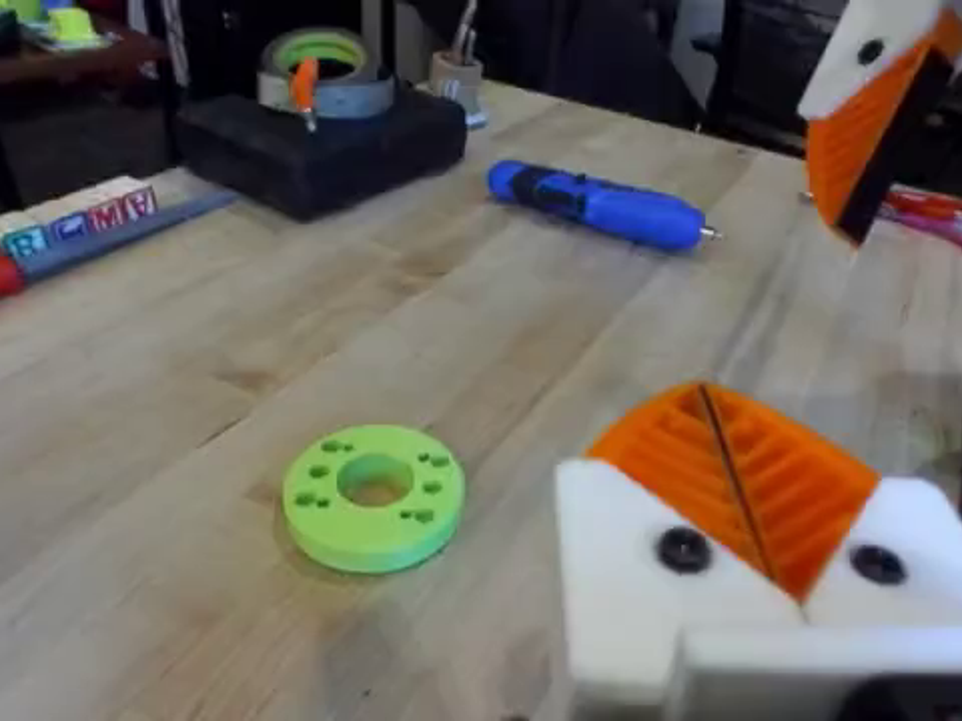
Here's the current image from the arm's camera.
Q: Quick check: the screwdriver near (x=646, y=217) wider than 3cm?
[A] Yes
[B] No
A: A
Q: What's the end-to-end length of the screwdriver near (x=646, y=217)?
[A] 11.0cm
[B] 22.3cm
[C] 45.4cm
[D] 92.1cm
A: B
Q: Now find how far the screw near (x=682, y=543) is from the screwdriver near (x=646, y=217).
[A] 79.4cm
[B] 38.2cm
[C] 26.5cm
[D] 55.1cm
A: D
Q: When you look at this photo, can you tell me which of the two, the screw near (x=682, y=543) or the screwdriver near (x=646, y=217), is positioned farther away from the camera that took it?
[A] the screw
[B] the screwdriver
A: B
